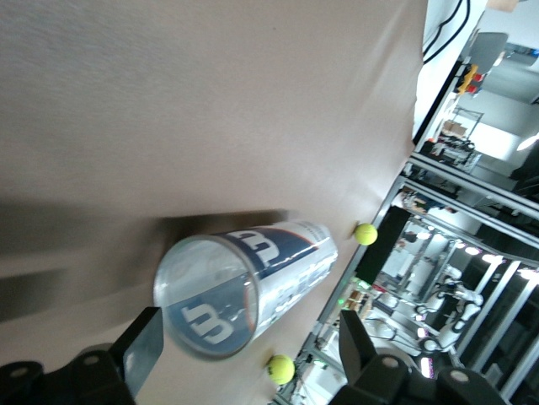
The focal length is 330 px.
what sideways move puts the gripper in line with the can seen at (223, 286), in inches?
0.9 inches to the left
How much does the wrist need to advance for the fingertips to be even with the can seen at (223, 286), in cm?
about 5.3 centimeters
